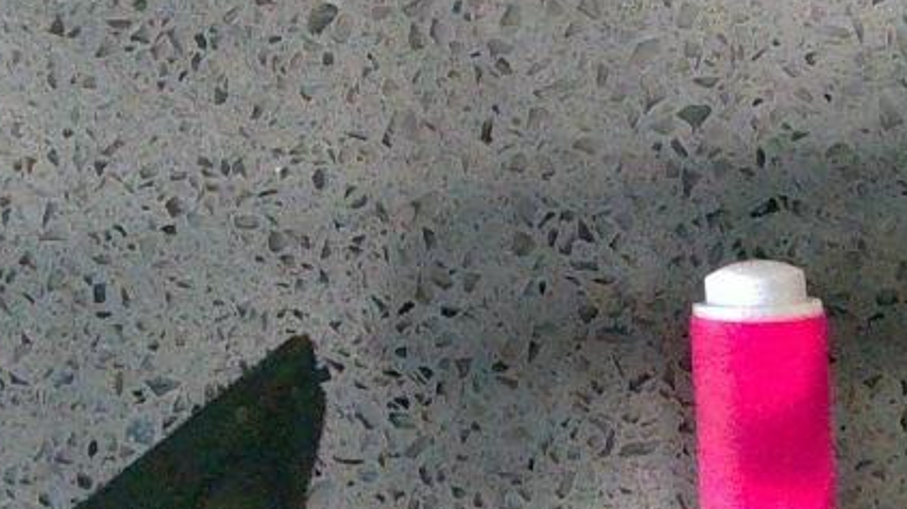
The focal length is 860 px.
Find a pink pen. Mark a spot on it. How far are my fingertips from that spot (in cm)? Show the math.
Where the fingertips would meet: at (620, 365), depth ≈ 10.0 cm
Pink pen: at (759, 346), depth ≈ 9.5 cm
Ahead = object depth − fingertip depth = 9.5 − 10.0 = -0.5 cm
Right of the fingertips ≈ 1.5 cm
Down from the fingertips ≈ -0.3 cm
Total distance = √(ahead² + right² + down²) = √((-0.5)² + 1.5² + (-0.3)²) = 1.6 cm
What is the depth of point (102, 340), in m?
0.121
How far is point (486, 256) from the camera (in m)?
0.113
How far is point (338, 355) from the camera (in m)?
0.115
